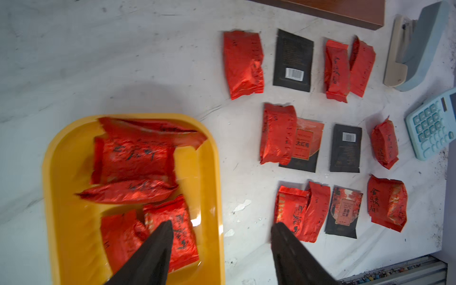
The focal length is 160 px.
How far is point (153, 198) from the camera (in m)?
0.179
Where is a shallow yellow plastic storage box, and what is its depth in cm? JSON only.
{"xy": [79, 265], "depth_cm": 18.0}
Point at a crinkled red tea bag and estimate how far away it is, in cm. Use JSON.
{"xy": [387, 192], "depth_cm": 31.5}
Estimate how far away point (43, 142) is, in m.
0.194
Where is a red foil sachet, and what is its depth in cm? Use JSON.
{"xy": [243, 50], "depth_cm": 22.9}
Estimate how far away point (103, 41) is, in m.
0.207
